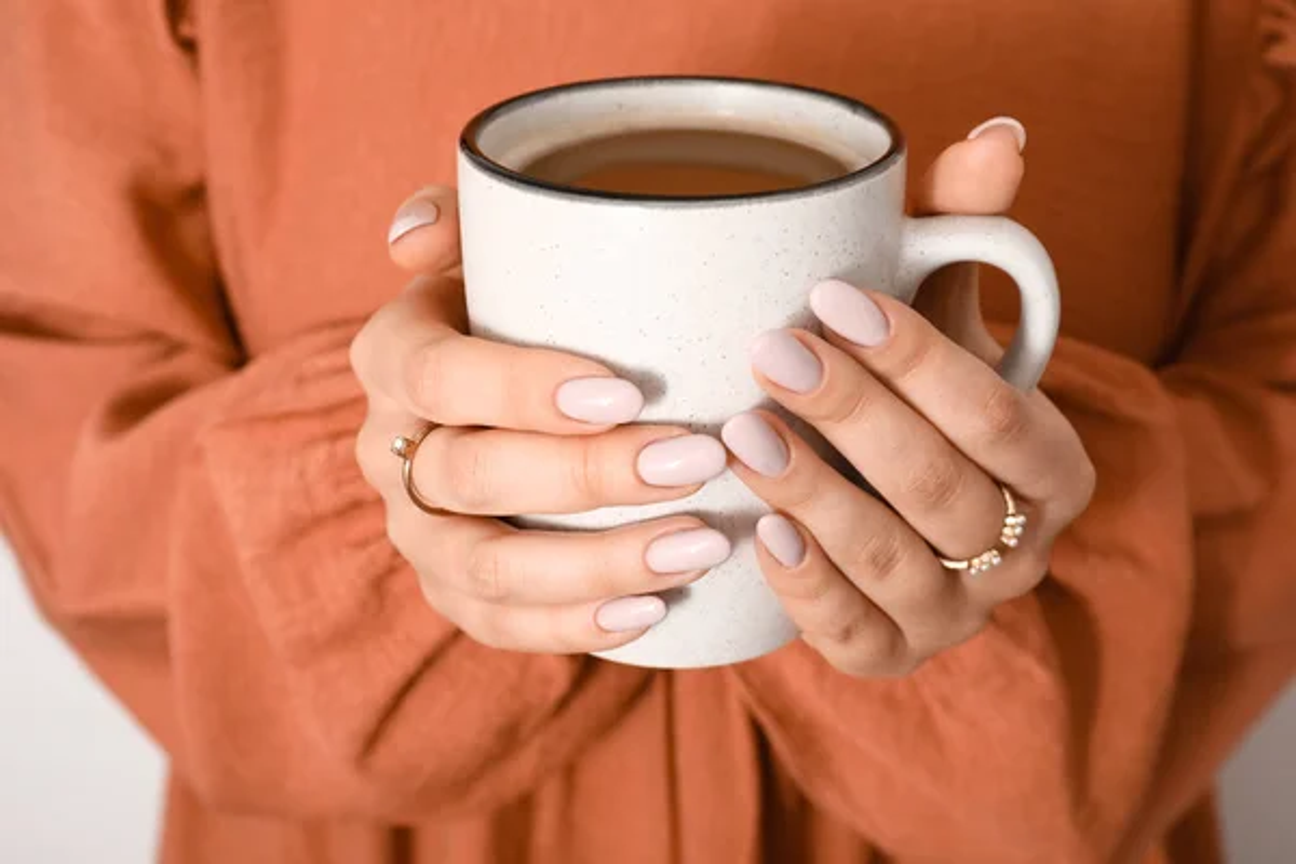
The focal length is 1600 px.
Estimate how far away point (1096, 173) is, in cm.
45.1
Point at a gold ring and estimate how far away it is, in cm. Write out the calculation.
Position in the image: (999, 547)
Endpoints: (968, 573), (1018, 513)
Apparent size = sqrt((1018 - 968)^2 + (573 - 513)^2) = 78 px
True size ≈ 1.7 cm
Depth = focal length * true size / apparent size = 1600 * 1.7 / 78 = 34.9 cm
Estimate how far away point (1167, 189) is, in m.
0.45
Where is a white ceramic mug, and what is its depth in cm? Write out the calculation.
Position in the image: (705, 286)
Endpoints: (562, 87), (795, 631)
Apparent size = sqrt((795 - 562)^2 + (631 - 87)^2) = 592 px
True size ≈ 11.4 cm
Depth = focal length * true size / apparent size = 1600 * 11.4 / 592 = 30.8 cm
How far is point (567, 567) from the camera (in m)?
0.33
